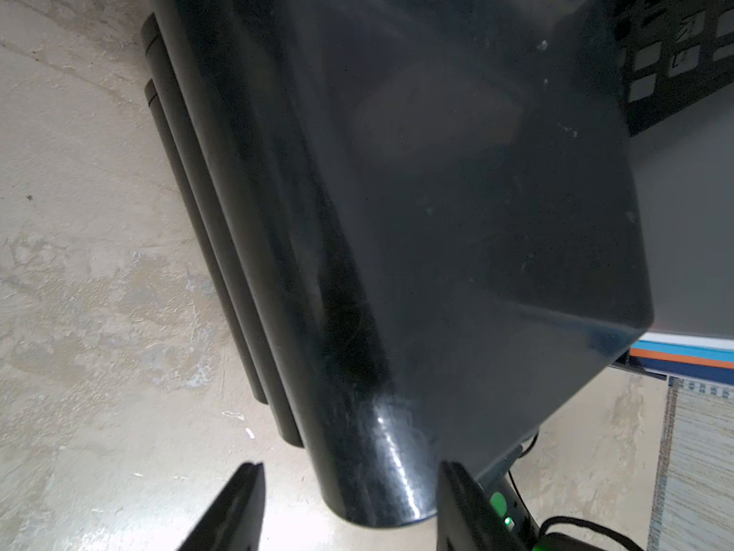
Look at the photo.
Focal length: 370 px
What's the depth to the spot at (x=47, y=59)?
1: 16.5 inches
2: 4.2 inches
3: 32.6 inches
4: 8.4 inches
4
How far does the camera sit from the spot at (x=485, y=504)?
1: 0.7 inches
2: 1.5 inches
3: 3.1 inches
3
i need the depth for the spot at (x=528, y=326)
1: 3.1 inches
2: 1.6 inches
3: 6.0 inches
3
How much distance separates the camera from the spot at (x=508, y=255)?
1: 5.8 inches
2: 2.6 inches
1
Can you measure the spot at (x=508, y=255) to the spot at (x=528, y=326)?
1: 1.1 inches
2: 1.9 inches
1
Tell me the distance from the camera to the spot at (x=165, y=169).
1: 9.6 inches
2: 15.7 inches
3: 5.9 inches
1
